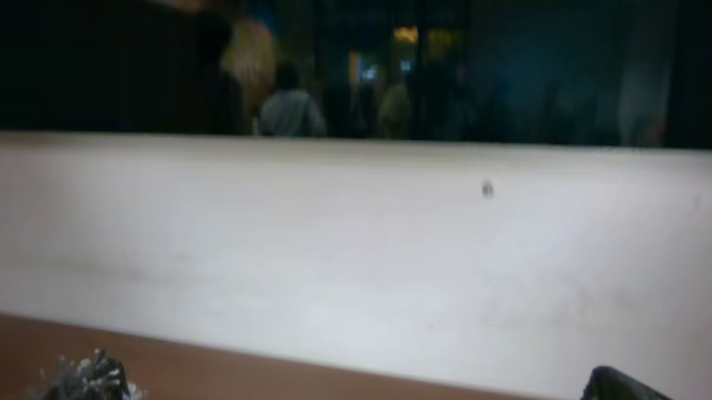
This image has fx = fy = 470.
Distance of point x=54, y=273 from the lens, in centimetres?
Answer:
~95.0 centimetres
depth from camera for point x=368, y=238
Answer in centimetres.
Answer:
~75.6 centimetres
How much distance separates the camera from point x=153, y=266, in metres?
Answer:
~0.884 metres
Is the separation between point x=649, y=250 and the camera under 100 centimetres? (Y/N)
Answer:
Y
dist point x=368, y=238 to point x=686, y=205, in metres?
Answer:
~0.447 metres
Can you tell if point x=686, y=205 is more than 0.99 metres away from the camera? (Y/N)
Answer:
N
